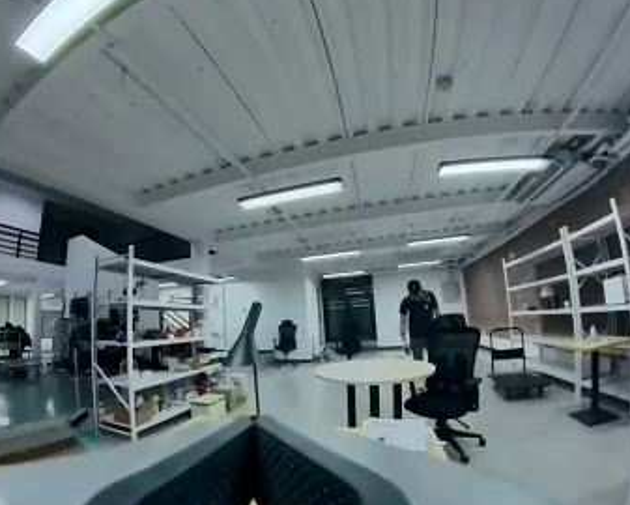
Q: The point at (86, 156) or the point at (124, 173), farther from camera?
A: point at (124, 173)
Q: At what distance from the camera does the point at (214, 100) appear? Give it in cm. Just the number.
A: 195
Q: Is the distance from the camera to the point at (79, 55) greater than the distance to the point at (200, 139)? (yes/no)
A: no
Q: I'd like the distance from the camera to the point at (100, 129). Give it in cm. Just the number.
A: 190
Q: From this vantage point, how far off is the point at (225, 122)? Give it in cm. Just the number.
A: 223
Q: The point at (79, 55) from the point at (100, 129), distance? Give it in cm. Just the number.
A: 101
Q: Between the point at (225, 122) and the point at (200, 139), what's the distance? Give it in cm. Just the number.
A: 32
